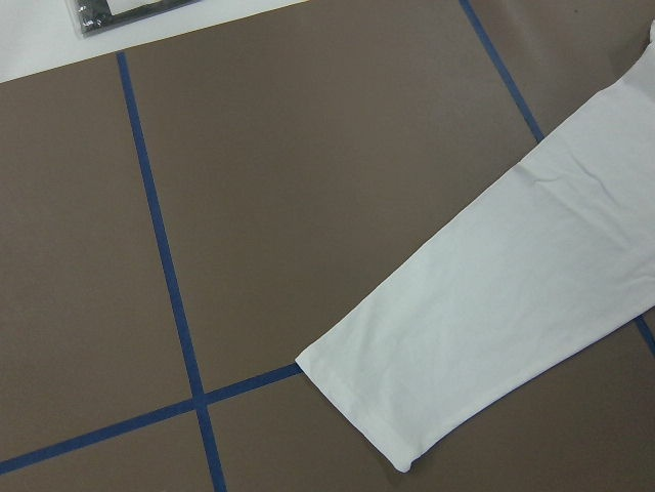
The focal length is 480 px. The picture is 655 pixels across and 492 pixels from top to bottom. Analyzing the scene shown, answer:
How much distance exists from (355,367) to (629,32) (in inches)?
19.50

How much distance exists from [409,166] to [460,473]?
0.286 meters

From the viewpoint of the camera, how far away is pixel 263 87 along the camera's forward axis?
52.0 cm

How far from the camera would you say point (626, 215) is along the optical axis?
18.39 inches

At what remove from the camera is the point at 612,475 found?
1.284 feet

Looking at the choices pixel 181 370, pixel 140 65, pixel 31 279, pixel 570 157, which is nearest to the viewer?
pixel 181 370

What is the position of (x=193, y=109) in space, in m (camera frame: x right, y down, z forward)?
(-0.144, -0.150, 0.511)

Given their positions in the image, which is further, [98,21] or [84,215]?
[98,21]

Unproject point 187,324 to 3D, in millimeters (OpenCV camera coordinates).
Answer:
(-128, 69, 435)

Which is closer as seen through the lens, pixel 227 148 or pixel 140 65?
pixel 227 148

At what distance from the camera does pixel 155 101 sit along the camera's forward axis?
51.4cm

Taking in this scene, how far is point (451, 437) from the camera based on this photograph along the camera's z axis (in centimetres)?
40.2

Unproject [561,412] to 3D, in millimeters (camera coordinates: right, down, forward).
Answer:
(200, 141, 408)

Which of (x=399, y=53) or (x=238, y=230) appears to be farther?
(x=399, y=53)

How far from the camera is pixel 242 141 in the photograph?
1.633ft

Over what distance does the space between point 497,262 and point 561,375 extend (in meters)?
0.113

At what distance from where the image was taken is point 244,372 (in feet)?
1.382

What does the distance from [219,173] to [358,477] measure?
312 mm

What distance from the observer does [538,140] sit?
497 mm

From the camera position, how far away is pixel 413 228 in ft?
1.527

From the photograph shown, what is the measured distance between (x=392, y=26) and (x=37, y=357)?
502mm

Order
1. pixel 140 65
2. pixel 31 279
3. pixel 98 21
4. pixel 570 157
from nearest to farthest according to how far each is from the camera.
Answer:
pixel 31 279
pixel 570 157
pixel 140 65
pixel 98 21

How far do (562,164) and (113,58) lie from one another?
1.638 ft
